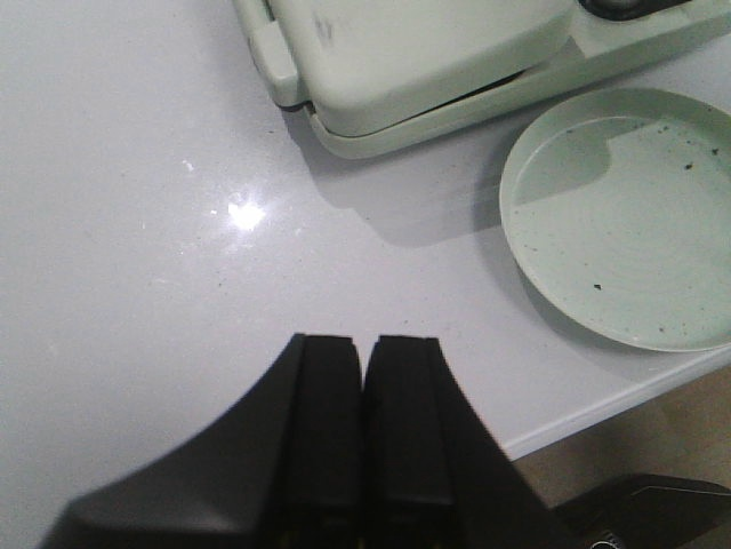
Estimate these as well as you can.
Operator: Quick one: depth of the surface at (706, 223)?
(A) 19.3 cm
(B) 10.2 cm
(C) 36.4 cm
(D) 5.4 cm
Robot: C
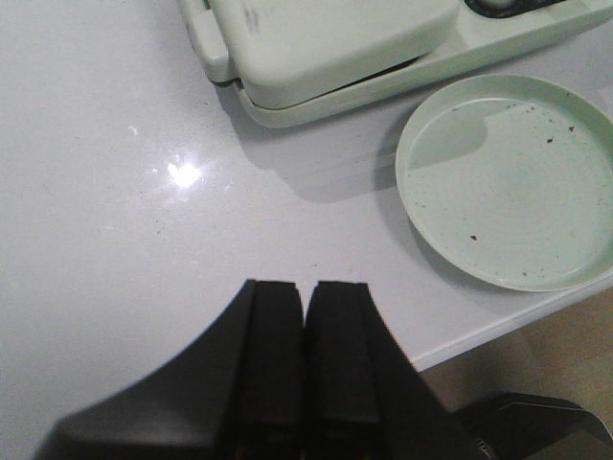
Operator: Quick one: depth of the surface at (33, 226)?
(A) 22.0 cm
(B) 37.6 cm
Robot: B
